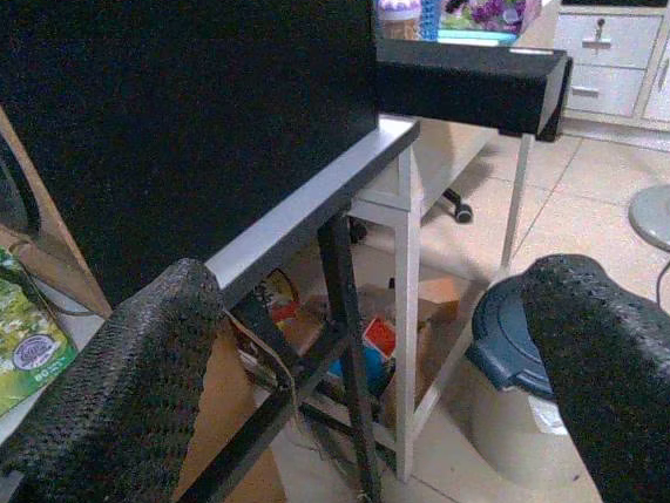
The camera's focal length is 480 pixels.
the spot at x=156, y=489 distance from lens:
68mm.
the spot at x=486, y=341 vs the spot at x=303, y=226 closest:
The spot at x=303, y=226.
depth of the spot at x=548, y=360:
91mm.
the spot at x=333, y=25 depth:
337mm.
